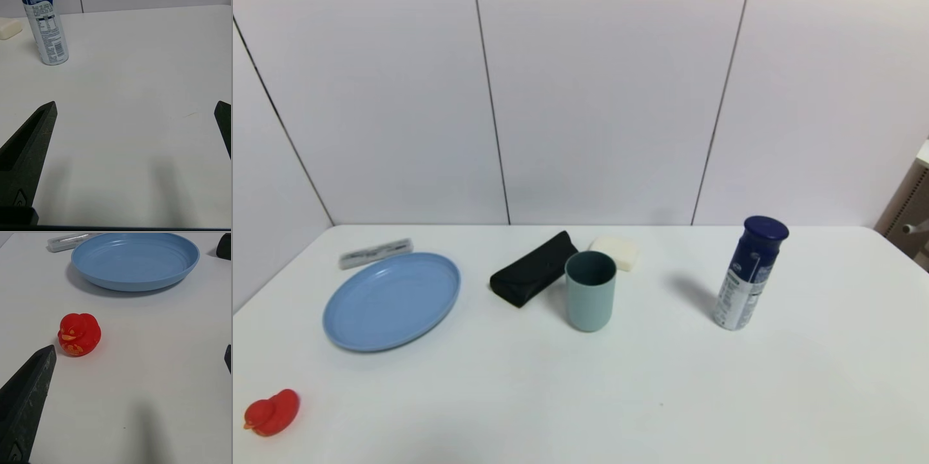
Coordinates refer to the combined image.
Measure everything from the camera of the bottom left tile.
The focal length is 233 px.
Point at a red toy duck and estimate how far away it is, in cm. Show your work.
Location: (79, 334)
Endpoints: (57, 334), (100, 334)
Size in pixels = 100 - 57 = 43 px
Actual size ≈ 4.4 cm
Depth = focal length · actual size / size in pixels = 233 · 4.4 / 43 = 23.8 cm
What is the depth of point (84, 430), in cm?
18.8
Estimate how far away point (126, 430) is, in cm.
18.7
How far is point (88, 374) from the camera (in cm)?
23.0
